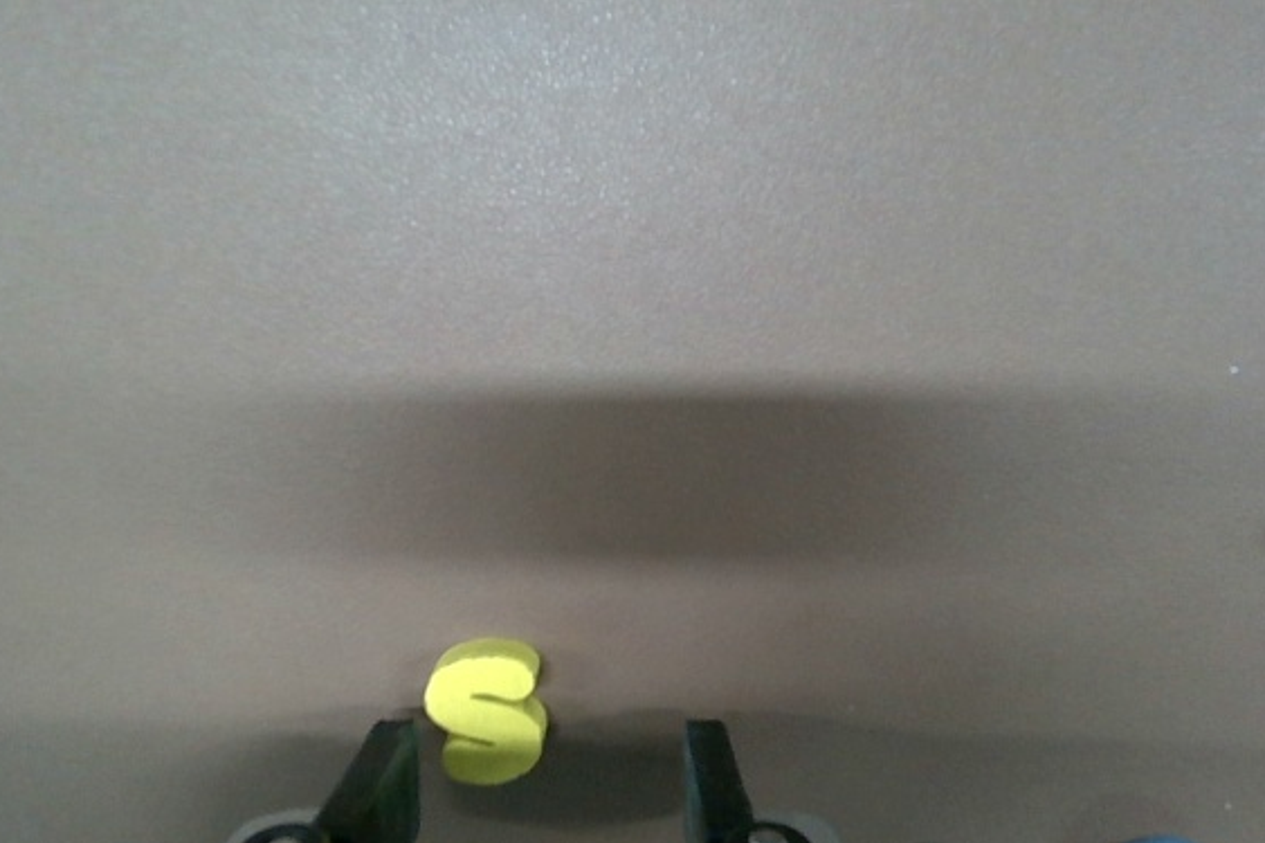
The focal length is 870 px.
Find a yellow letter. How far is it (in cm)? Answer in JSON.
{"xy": [484, 684], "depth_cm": 15.2}
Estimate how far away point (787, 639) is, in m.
0.16
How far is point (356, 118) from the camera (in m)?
0.14
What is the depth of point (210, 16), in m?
0.14
